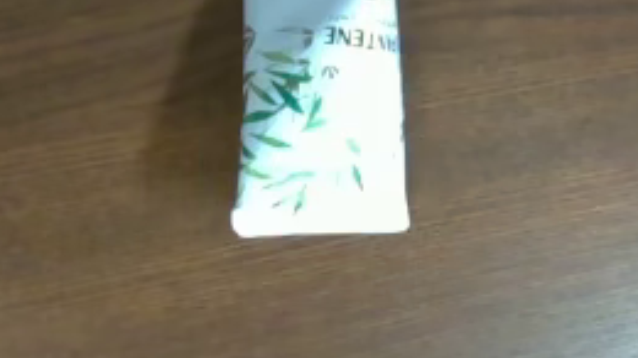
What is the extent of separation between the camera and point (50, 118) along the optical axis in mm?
294

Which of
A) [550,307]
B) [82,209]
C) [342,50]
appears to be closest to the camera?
[342,50]

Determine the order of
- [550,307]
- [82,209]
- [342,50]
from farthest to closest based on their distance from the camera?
[550,307] > [82,209] > [342,50]

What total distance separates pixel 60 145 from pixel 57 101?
16 mm

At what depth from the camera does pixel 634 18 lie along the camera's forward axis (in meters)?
0.332

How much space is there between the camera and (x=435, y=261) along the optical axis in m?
0.316

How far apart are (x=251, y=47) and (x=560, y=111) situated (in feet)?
0.423

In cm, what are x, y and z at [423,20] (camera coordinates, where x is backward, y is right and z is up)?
(-31.7, 4.1, 6.0)

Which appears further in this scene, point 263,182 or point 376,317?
point 376,317

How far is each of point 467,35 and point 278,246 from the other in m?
0.111

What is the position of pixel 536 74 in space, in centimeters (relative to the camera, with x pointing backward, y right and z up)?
(-32.4, 8.8, 4.1)

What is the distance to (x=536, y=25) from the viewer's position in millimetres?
325

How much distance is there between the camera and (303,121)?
26.9 cm

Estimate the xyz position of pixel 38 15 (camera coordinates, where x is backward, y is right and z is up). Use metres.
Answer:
(-0.295, -0.098, 0.056)

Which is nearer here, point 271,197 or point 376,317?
point 271,197

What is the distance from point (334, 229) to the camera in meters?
0.286

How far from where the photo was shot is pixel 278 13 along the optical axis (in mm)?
283

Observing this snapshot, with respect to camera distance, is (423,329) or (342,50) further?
(423,329)

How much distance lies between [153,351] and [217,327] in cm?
2.5

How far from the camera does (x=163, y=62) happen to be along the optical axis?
30.1cm

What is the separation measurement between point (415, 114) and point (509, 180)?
47 mm

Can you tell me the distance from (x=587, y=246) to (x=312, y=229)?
123 millimetres

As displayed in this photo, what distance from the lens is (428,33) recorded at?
317mm
